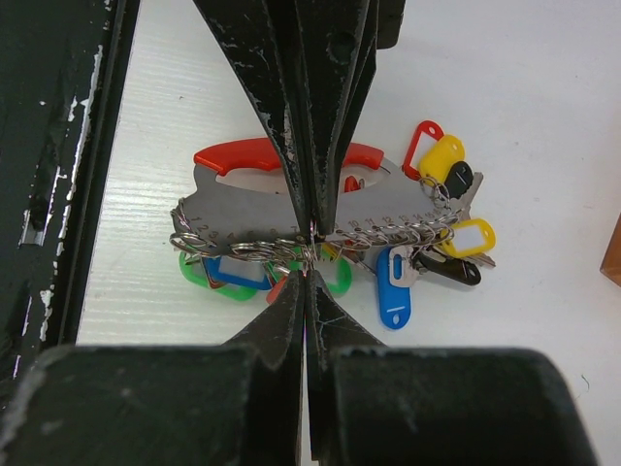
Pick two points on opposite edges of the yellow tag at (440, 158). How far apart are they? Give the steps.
Real span ≈ 1.7 cm
Opposite edges: (431, 149), (450, 167)
Span in the image = sqrt((450 - 431)^2 + (167 - 149)^2) = 26 px
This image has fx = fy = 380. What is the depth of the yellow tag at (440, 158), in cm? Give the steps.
Depth = focal length * real span / span in the image = 380 * 1.7 / 26 = 24.8 cm
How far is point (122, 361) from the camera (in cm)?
3.3
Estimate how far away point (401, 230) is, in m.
0.186
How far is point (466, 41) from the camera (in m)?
0.283
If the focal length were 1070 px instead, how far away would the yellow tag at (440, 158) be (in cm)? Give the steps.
Depth = focal length * real span / span in the image = 1070 * 1.7 / 26 = 70.0 cm
